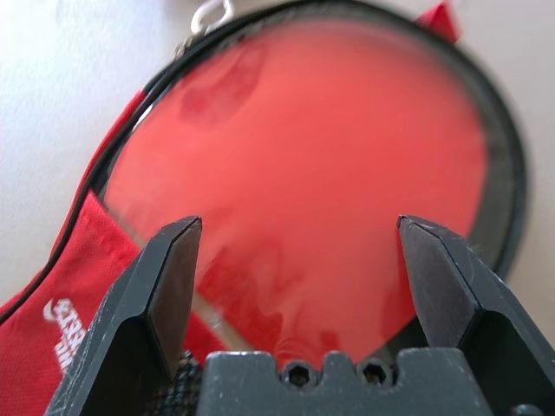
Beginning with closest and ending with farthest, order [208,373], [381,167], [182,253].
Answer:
[208,373], [182,253], [381,167]

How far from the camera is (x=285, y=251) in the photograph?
13.0cm

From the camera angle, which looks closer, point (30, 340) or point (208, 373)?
point (208, 373)

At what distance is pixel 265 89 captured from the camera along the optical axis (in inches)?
6.17

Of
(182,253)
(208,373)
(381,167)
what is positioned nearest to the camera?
(208,373)

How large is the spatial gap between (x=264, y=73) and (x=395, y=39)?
0.06 meters

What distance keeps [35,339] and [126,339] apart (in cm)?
7.7

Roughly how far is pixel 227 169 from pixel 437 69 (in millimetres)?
103

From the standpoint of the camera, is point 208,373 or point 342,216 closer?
point 208,373

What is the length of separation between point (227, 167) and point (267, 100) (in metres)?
0.04

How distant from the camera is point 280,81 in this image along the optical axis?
0.16m

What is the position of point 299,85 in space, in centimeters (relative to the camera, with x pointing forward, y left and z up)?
(15.5, -1.2, 5.6)

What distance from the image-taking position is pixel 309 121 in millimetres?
148

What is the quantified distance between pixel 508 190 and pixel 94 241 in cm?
16.6

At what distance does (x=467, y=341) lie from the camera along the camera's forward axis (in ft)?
0.26

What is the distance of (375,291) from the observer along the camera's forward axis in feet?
0.41

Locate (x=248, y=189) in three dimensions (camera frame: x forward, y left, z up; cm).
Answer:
(14.0, 1.0, 0.8)

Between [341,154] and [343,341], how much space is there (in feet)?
0.24

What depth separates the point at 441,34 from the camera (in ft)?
0.52

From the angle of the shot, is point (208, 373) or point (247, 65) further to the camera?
point (247, 65)

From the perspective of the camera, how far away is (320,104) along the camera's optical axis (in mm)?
151

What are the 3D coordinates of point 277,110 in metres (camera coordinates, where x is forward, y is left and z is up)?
(0.151, -0.002, 0.043)

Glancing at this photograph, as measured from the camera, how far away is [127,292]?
78 millimetres
